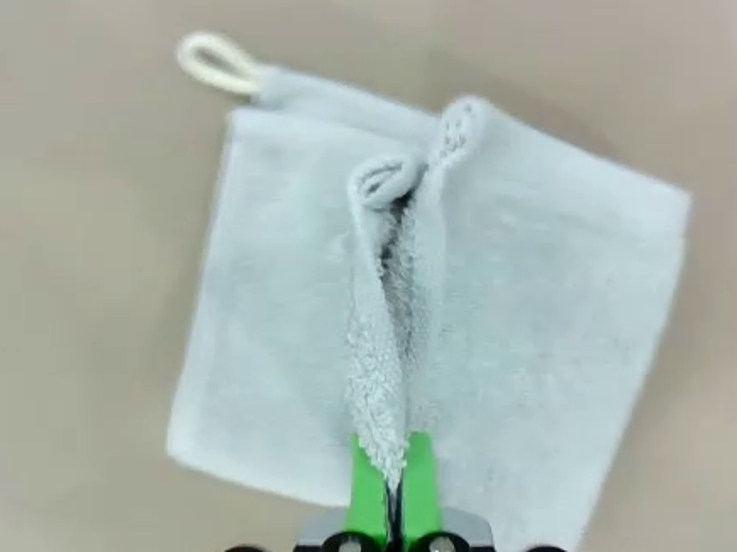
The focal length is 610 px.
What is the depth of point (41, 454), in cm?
27.0
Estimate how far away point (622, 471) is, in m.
0.277
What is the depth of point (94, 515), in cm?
27.7
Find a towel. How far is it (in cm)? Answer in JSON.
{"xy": [459, 276], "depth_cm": 23.0}
